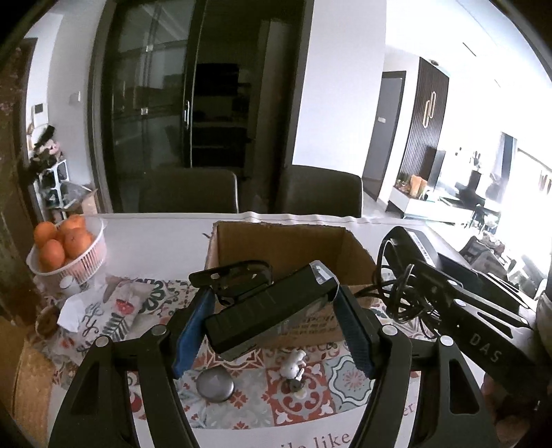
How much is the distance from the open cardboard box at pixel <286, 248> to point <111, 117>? 1685 mm
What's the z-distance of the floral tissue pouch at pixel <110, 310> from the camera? 254 mm
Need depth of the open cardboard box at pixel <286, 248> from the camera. 374 mm
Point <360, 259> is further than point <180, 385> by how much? 89 mm
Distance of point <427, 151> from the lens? 2255 mm
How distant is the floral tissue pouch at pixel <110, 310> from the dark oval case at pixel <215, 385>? 206 mm
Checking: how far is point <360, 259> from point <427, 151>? 3071 mm
